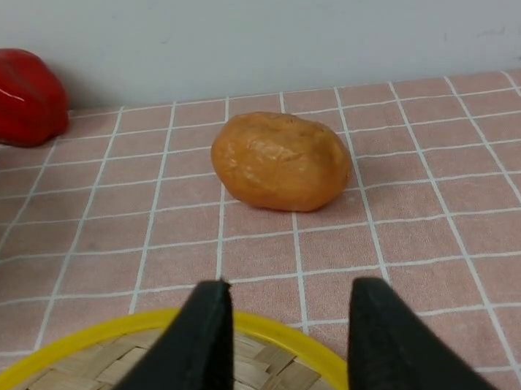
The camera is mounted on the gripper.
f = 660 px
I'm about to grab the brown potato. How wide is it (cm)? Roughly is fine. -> About 6 centimetres.
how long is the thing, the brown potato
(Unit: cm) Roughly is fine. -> About 8 centimetres.
